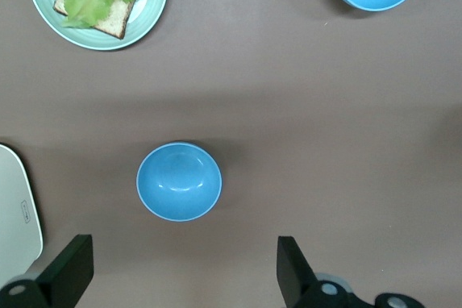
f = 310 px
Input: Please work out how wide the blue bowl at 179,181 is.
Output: 5.4 inches
